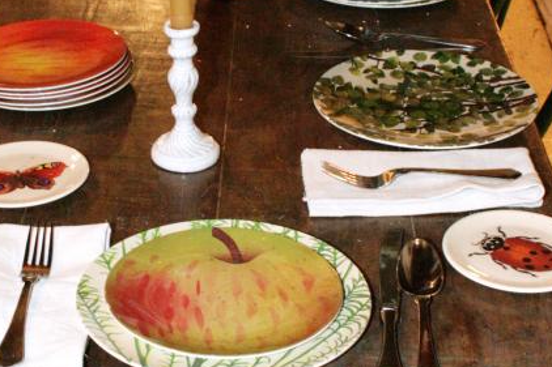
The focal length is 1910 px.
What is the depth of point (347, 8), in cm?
250.2
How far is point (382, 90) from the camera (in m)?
2.245
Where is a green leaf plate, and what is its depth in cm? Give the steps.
Location: (233, 363)
Edge pixels: (81, 316), (366, 321)
Apparent size = sqrt((366 - 81)^2 + (321 - 316)^2) = 285 px
Physical size: about 26.7 cm
Distance from the camera = focal length * physical size / apparent size = 1910 * 26.7 / 285 = 178.9 cm
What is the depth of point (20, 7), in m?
2.498
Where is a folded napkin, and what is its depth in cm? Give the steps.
Location: (417, 184)
Edge pixels: (305, 184), (540, 182)
Apparent size = sqrt((540 - 305)^2 + (184 - 182)^2) = 235 px
Physical size: about 24.9 cm
Distance from the camera = focal length * physical size / apparent size = 1910 * 24.9 / 235 = 202.4 cm
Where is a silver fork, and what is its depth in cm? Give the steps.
Location: (402, 171)
Edge pixels: (323, 171), (519, 171)
Apparent size = 519 - 323 = 196 px
Physical size: about 21.0 cm
Distance from the camera = focal length * physical size / apparent size = 1910 * 21.0 / 196 = 204.6 cm
